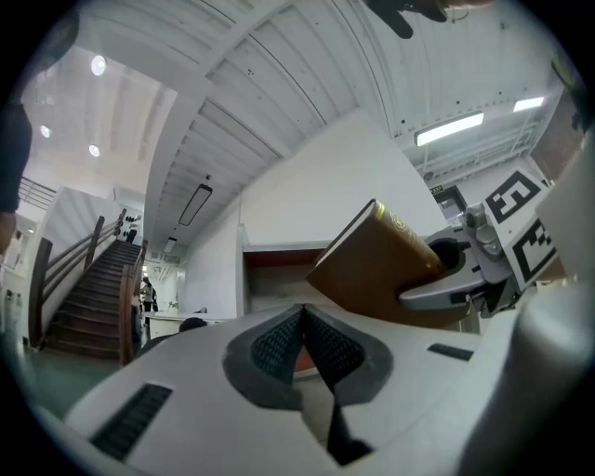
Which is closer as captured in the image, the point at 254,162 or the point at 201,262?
the point at 254,162

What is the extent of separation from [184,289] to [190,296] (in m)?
0.54

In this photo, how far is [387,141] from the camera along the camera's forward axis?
34.65 inches

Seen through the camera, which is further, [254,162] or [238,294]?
[254,162]

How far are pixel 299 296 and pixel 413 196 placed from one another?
0.89 m

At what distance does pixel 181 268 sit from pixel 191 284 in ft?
4.33

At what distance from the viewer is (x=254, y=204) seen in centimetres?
174.3

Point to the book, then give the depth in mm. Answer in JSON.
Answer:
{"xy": [372, 270], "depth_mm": 154}

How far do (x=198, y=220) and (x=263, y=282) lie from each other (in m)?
3.05

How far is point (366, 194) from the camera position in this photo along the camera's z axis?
910mm

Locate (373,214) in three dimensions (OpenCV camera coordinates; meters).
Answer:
(0.073, -0.021, 0.127)

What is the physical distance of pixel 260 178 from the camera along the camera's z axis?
5.992ft

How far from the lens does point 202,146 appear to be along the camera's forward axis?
4.315 feet

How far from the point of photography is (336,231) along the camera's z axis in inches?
38.93

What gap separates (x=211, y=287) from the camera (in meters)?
1.96

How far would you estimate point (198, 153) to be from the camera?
138.1cm

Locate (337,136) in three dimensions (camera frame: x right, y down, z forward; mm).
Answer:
(383, -1000, 1206)

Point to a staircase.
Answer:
(84,297)

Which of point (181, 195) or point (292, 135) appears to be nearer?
point (292, 135)
